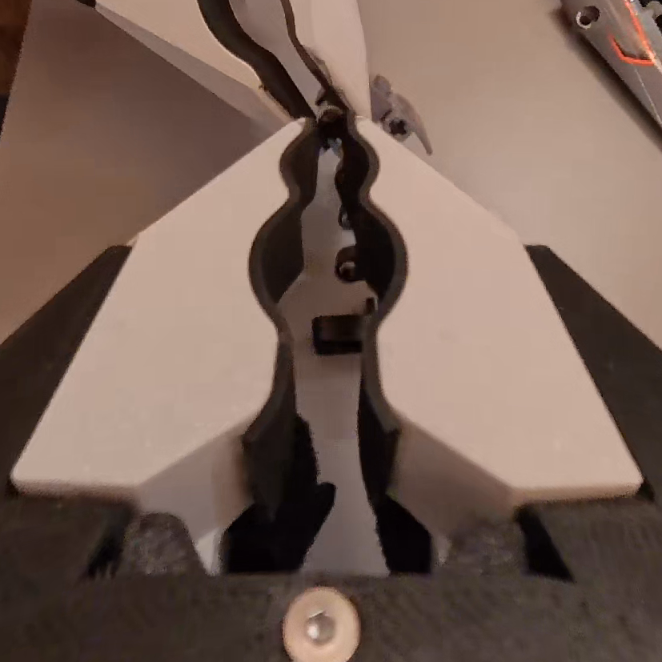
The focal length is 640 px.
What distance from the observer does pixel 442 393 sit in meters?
0.076

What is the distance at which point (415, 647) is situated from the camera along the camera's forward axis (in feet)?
0.182

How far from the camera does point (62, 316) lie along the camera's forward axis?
84 millimetres

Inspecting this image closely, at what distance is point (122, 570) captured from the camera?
0.065 m
